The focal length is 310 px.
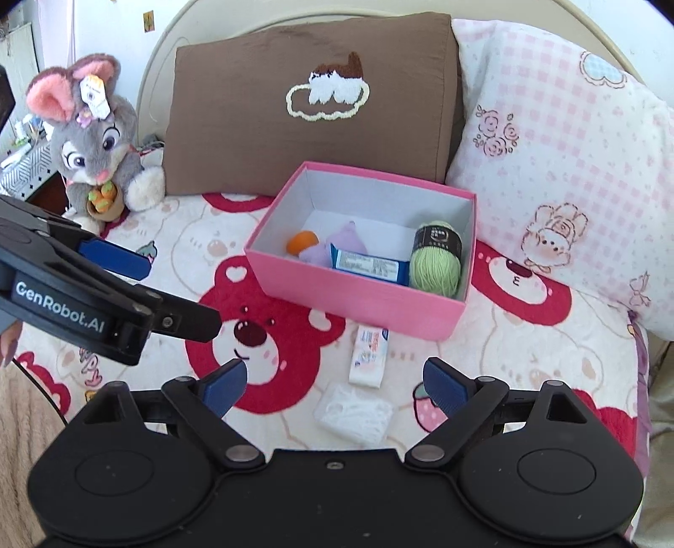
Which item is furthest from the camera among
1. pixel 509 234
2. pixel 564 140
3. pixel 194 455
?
pixel 509 234

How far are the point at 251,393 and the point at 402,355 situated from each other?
0.207m

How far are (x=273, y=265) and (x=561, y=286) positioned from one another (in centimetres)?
47.8

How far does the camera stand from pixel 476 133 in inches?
15.57

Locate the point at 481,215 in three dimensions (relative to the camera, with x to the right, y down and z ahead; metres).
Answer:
(0.239, -0.124, 0.458)

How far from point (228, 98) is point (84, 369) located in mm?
564

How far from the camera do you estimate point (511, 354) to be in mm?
389

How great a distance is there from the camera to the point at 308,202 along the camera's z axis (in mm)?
549

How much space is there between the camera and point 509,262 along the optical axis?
0.476m

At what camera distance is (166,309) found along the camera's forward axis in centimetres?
12.2

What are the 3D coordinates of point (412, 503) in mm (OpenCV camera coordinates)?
(13, 36, 43)

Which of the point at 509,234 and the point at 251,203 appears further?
the point at 251,203

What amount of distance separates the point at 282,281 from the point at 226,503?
0.389m

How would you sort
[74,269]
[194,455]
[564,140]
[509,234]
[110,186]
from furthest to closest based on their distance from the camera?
[110,186], [509,234], [564,140], [74,269], [194,455]

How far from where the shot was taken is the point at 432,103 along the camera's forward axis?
38.5 centimetres

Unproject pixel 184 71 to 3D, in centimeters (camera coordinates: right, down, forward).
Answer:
(-34.8, -51.5, 53.7)

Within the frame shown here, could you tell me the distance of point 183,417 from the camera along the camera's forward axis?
66mm

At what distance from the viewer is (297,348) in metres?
0.426

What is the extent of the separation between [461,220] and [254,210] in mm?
387

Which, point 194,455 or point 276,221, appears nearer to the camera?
point 194,455

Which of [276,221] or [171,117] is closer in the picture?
[276,221]

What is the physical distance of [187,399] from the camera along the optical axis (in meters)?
0.075

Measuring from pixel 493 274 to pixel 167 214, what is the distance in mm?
670
